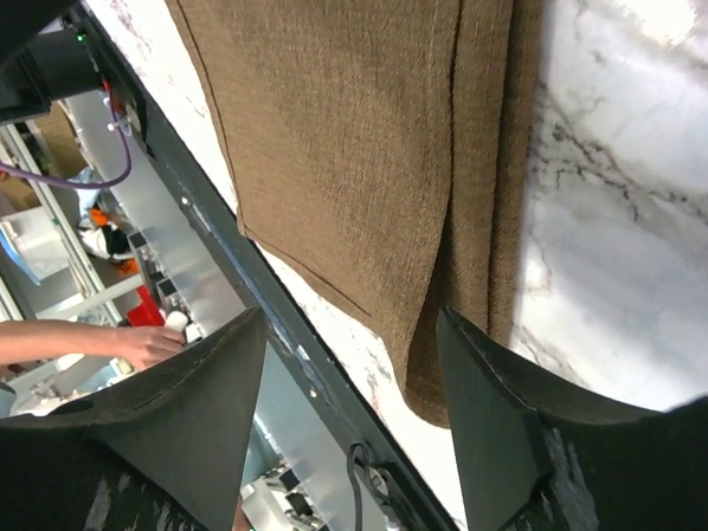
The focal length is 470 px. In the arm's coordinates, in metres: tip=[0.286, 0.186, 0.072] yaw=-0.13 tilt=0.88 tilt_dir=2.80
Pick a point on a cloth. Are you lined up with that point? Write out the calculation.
Cloth: at (369, 94)
Spot straight below the gripper: (447, 256)
Gap right in the image ~ -0.045 m
Gap up in the image ~ 0.047 m
Image right, in the arm's axes = (cos(yaw), sin(yaw)) = (cos(-0.13), sin(-0.13)) = (0.992, -0.130)
Image up, in the arm's axes = (-sin(yaw), cos(yaw)) = (0.130, 0.992)
Move = gap right * image right + gap up * image up = -0.045 * (0.992, -0.130) + 0.047 * (0.130, 0.992) = (-0.039, 0.052) m
Target = tip + move = (0.286, 0.186) + (-0.039, 0.052) = (0.247, 0.238) m
Length of the move = sqrt((-0.039)**2 + 0.052**2) = 0.065 m
Lined up (within 0.02 m)? 0.065 >= 0.02, so no
